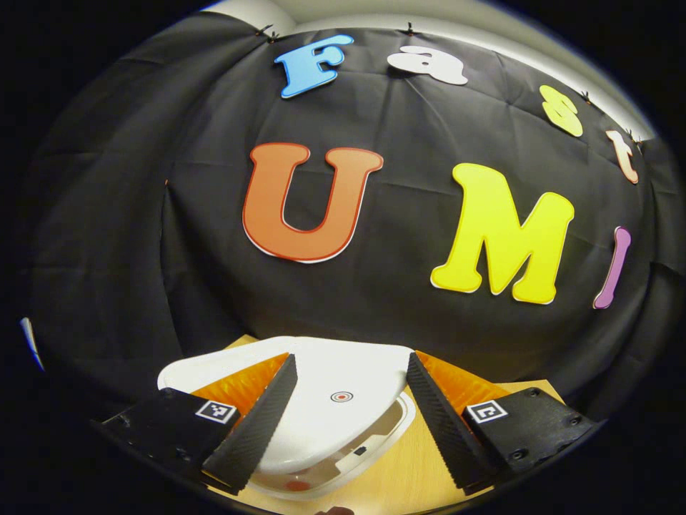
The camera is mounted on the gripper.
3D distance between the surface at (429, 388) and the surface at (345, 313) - 15.5 inches
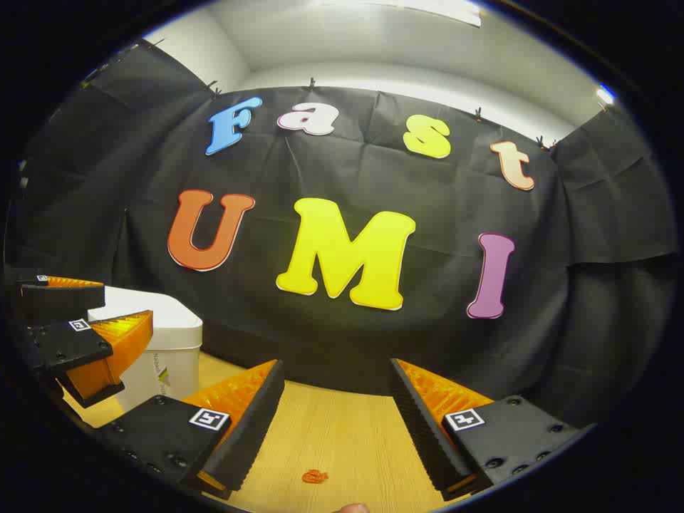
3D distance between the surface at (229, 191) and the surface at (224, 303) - 17.0 inches
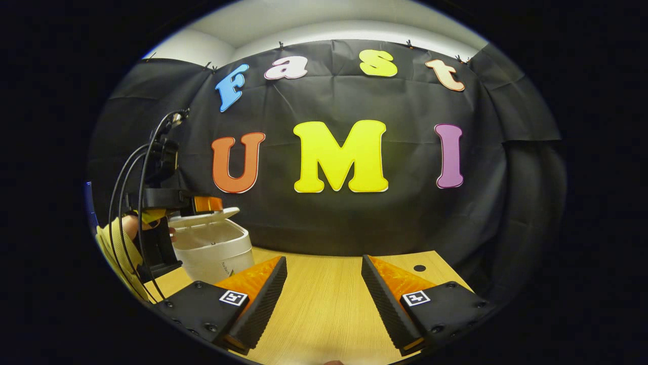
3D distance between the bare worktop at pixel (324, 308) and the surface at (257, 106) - 38.0 inches
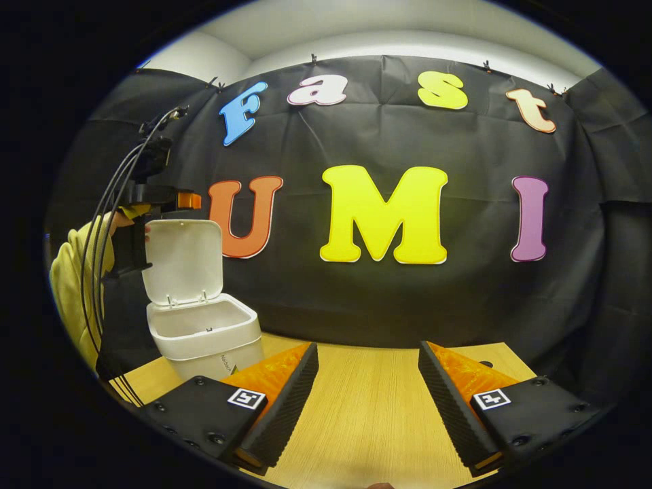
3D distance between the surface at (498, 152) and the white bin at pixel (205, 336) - 36.0 inches
